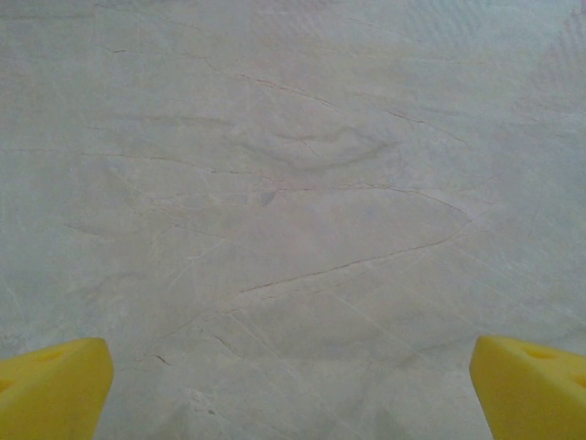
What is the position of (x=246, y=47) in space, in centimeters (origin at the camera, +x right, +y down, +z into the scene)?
(-3.1, -13.0, 26.8)

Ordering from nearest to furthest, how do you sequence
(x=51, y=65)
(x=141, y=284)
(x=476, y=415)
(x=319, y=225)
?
(x=476, y=415) < (x=141, y=284) < (x=319, y=225) < (x=51, y=65)

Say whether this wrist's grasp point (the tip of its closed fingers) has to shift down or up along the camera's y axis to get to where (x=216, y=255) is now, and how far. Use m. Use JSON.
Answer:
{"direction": "up", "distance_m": 0.020}

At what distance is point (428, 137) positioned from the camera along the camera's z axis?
0.213 m

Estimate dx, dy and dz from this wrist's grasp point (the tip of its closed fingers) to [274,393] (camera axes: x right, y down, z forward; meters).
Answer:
(-0.006, 0.027, 0.037)

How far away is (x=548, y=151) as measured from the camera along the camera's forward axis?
20.9 centimetres

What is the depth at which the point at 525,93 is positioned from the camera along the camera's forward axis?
24.2 cm

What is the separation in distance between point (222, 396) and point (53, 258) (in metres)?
0.099

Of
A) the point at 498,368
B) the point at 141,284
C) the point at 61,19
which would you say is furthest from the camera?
the point at 61,19

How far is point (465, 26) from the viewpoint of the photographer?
29.7 centimetres

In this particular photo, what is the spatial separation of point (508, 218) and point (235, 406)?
0.509 feet

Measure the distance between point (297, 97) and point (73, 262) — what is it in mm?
159

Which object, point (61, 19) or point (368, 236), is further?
point (61, 19)

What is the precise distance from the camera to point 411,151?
0.206 m

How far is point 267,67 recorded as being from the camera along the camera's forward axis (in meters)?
0.252

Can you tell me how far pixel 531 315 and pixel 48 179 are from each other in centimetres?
23.9

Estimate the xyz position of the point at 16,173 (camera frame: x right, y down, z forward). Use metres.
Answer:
(-0.143, -0.025, 0.188)

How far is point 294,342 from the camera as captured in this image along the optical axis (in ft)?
0.462

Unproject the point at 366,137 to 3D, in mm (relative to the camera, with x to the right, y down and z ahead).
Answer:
(47, -49, 212)

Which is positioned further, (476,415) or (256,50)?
(256,50)

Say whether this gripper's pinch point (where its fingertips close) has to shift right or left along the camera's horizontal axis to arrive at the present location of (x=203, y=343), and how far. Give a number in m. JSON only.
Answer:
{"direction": "left", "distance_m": 0.034}

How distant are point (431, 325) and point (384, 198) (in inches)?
2.66

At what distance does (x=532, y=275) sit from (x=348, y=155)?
10.7 cm

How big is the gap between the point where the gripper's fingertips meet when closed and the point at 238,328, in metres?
0.055

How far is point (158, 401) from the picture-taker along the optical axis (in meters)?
0.127

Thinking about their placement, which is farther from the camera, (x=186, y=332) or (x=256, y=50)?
(x=256, y=50)

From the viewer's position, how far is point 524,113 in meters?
0.230
